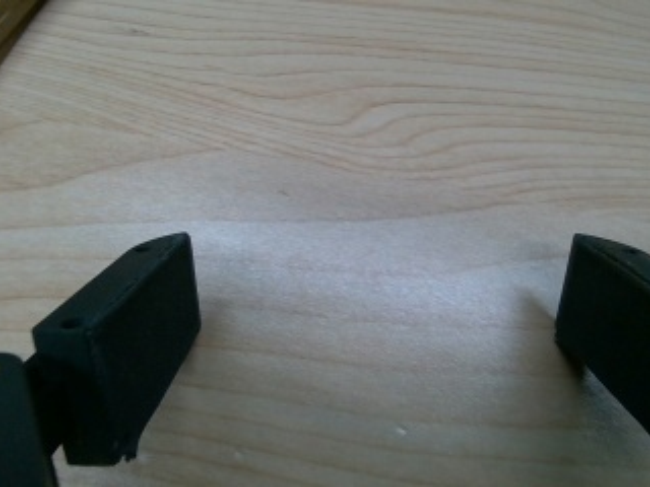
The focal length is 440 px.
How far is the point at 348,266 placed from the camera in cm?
10.8

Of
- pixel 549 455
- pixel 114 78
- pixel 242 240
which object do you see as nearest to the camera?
pixel 549 455

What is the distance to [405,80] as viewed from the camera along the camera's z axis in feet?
0.444

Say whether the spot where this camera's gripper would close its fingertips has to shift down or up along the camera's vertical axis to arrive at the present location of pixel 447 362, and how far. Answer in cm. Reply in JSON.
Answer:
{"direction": "down", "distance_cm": 2.0}

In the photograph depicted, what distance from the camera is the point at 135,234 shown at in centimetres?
11.3

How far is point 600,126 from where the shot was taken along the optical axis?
0.126 meters

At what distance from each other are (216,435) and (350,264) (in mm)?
47

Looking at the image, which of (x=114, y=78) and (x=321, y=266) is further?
(x=114, y=78)

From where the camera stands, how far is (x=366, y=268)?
107mm

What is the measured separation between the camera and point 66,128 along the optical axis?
129 mm

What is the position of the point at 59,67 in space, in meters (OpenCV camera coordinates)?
(-0.083, -0.055, 0.141)

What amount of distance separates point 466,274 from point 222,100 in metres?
0.086

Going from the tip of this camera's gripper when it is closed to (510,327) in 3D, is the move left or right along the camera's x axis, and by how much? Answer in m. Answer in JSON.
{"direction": "right", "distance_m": 0.029}

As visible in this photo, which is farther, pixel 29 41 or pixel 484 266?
pixel 29 41

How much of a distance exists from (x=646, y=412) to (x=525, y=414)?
0.028 m

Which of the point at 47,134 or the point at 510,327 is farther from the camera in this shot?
the point at 47,134

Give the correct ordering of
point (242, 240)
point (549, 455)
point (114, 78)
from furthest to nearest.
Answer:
point (114, 78), point (242, 240), point (549, 455)

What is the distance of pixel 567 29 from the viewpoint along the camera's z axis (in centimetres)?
14.5

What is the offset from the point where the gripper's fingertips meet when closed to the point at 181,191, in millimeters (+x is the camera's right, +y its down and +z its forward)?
(-51, -20, 7)

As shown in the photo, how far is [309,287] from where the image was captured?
4.15 inches

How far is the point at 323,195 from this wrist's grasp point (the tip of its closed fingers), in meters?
0.024

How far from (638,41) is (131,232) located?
0.169 m

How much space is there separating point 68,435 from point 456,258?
3.35 inches

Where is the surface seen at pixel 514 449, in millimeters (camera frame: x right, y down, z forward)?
(39, 42, 88)

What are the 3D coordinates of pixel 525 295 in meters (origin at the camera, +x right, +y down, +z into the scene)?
(0.048, 0.012, 0.103)

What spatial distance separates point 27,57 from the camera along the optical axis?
0.143 m

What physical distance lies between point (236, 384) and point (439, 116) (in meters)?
0.092
